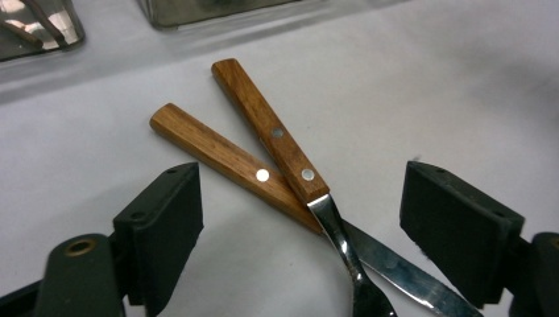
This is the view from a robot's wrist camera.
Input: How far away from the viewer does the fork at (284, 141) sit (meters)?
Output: 0.138 m
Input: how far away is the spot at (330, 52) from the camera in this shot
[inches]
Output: 8.1 in
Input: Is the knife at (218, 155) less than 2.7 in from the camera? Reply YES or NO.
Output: NO
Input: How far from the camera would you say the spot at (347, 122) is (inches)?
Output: 7.0 in
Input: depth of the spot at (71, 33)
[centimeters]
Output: 15.1 cm
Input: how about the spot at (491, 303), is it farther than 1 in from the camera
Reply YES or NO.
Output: YES
